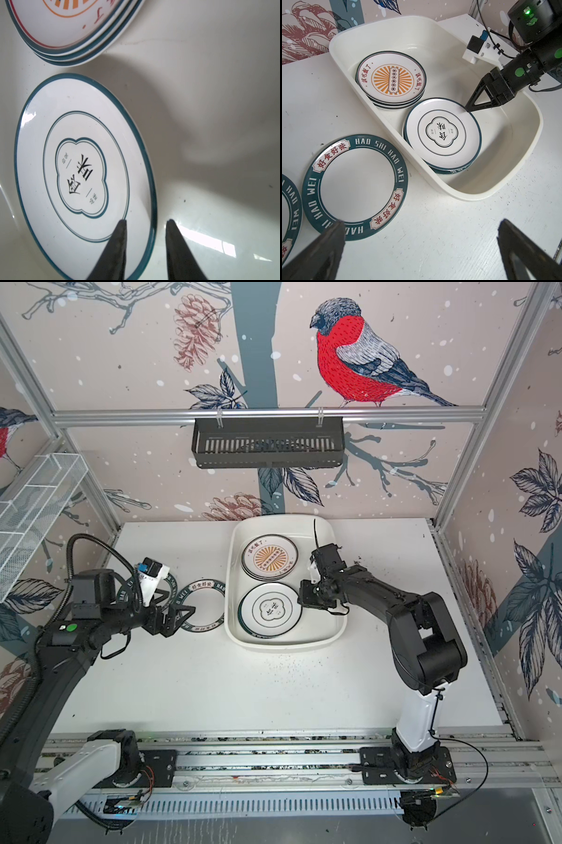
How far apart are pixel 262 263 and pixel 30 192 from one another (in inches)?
8.66

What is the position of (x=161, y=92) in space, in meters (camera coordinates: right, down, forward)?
(0.016, -0.033, 0.115)

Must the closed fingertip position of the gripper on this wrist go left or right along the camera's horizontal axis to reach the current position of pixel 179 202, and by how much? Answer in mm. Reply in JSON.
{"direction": "right", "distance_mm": 28}

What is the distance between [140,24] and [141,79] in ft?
0.125

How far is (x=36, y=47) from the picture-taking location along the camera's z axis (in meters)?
0.144

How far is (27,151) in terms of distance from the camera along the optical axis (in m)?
0.179

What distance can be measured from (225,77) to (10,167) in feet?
0.794

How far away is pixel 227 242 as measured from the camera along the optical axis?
107 mm

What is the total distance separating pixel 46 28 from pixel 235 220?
21.0 cm

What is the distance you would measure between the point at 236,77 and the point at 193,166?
61mm

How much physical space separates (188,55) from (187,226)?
11.6cm

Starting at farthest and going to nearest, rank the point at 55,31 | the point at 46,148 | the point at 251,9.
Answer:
the point at 46,148
the point at 55,31
the point at 251,9

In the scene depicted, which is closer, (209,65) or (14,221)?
(209,65)

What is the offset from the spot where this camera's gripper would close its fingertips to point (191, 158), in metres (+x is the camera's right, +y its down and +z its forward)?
(0.034, -0.036, 0.017)

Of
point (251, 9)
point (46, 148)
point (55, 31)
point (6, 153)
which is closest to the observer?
point (251, 9)

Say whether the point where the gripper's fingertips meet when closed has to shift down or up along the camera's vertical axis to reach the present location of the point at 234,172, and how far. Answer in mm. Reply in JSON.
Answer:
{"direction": "up", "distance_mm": 29}

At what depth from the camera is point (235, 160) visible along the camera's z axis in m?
0.099

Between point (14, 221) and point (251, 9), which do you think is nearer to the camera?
point (251, 9)

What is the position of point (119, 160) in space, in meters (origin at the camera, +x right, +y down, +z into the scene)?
(-0.015, 0.014, 0.123)

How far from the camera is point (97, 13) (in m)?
0.114

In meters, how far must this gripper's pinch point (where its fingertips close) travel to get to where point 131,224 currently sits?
0.029

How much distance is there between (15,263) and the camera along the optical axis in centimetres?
19.4

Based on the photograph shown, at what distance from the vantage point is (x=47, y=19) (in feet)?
0.473

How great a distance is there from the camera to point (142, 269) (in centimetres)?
10.8

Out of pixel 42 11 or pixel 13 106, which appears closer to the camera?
pixel 42 11

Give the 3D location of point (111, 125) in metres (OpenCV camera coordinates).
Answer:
(-0.021, -0.011, 0.118)

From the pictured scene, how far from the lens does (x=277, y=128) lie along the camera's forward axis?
0.285ft
